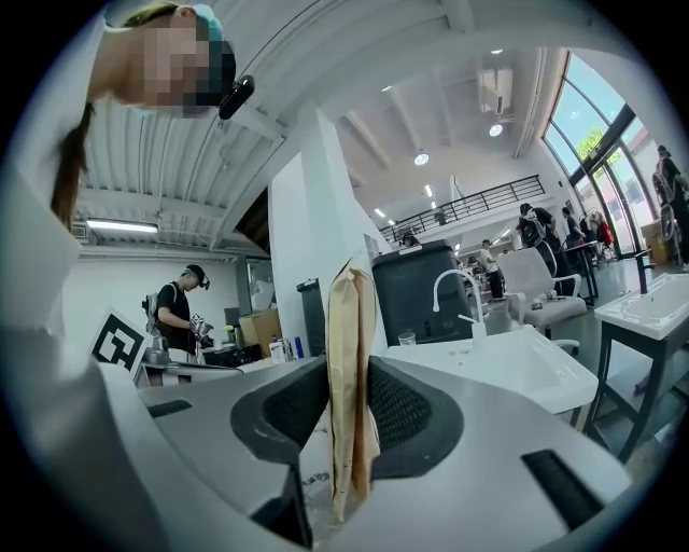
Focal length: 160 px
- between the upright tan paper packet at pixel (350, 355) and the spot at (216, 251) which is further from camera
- the spot at (216, 251)
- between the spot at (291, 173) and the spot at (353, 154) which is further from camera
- the spot at (353, 154)
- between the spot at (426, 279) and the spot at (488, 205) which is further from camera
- the spot at (488, 205)
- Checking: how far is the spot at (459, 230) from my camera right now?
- 4.69 meters
